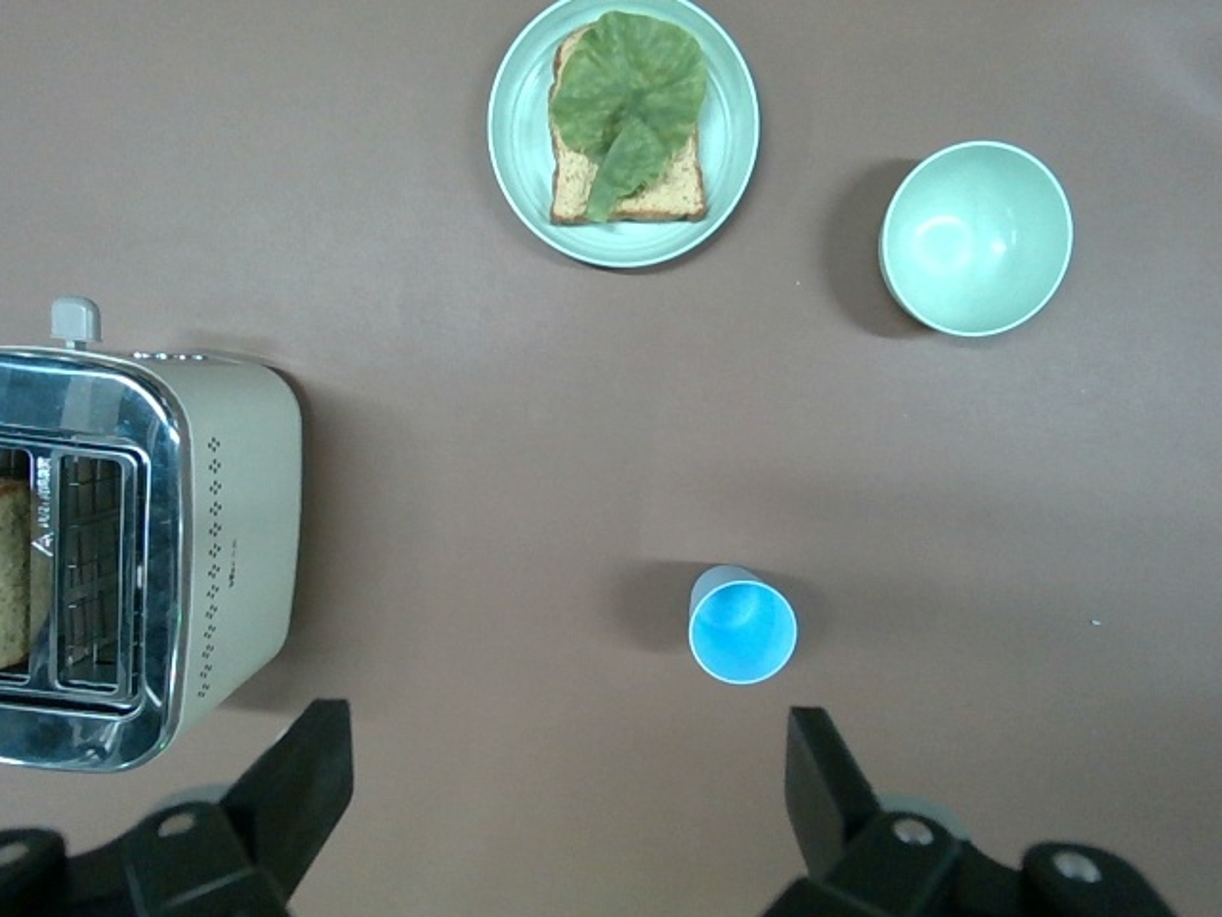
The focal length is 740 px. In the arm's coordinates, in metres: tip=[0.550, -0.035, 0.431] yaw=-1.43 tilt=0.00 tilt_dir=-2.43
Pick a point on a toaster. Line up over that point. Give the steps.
Toaster: pixel (149, 467)
Spot straight below the gripper: (604, 495)
Gap right in the image ≈ -0.253 m
Gap up in the image ≈ 0.044 m
Image right, in the arm's axes = (cos(yaw), sin(yaw)) = (cos(-1.43), sin(-1.43)) = (0.140, -0.990)
Image up, in the arm's axes = (-sin(yaw), cos(yaw)) = (0.990, 0.140)
Move = gap right × image right + gap up × image up = -0.253 × (0.140, -0.990) + 0.044 × (0.990, 0.140) = (0.008, 0.257) m
Goal = tip + move = (0.550, -0.035) + (0.008, 0.257) = (0.558, 0.222) m
Length of the move = √(0.008² + 0.257²) = 0.257 m
Lined up to begin with (within 0.02 m)? 0.257 ≥ 0.02, so no
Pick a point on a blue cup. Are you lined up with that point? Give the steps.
Blue cup: pixel (745, 625)
Spot straight below the gripper: (604, 495)
Gap right in the image ≈ 0.111 m
Gap up in the image ≈ -0.104 m
Image right, in the arm's axes = (cos(yaw), sin(yaw)) = (cos(-1.43), sin(-1.43)) = (0.140, -0.990)
Image up, in the arm's axes = (-sin(yaw), cos(yaw)) = (0.990, 0.140)
Move = gap right × image right + gap up × image up = 0.111 × (0.140, -0.990) + (-0.104) × (0.990, 0.140) = (-0.087, -0.124) m
Goal = tip + move = (0.550, -0.035) + (-0.087, -0.124) = (0.463, -0.159) m
Length of the move = √((-0.087)² + (-0.124)²) = 0.151 m
Lined up (within 0.02 m)? 0.151 ≥ 0.02, so no
